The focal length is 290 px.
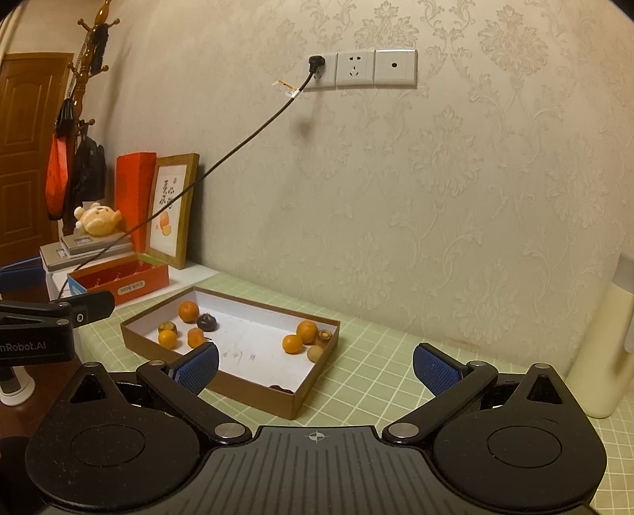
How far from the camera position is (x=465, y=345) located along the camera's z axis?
1.784 ft

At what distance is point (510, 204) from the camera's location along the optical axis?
0.443 m

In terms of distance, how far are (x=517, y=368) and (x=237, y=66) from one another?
3.318 ft

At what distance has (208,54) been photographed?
0.720m

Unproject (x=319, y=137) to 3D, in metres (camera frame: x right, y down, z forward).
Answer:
(0.007, -0.304, 0.612)

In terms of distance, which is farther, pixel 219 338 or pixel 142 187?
pixel 142 187

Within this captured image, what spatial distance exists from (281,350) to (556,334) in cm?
53.9

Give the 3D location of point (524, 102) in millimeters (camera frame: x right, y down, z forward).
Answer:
(381, -314, 372)

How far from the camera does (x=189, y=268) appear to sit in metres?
0.858

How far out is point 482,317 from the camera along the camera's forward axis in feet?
1.693

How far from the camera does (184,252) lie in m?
0.845

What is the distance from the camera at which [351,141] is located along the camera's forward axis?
0.576 meters

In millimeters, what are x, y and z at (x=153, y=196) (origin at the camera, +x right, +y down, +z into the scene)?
(-580, -278, 919)

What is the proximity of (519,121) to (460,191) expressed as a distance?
189mm

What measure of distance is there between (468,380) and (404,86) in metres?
0.590

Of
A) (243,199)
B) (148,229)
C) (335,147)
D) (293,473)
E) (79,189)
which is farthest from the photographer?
(79,189)

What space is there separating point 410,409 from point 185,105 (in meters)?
1.060

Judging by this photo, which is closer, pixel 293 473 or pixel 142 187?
pixel 293 473

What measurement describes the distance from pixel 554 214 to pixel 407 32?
46.5cm

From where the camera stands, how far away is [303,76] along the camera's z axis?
0.588 meters

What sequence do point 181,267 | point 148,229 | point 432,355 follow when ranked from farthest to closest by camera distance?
point 148,229
point 181,267
point 432,355

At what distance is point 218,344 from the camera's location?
0.492 meters

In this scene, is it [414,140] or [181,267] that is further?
[181,267]
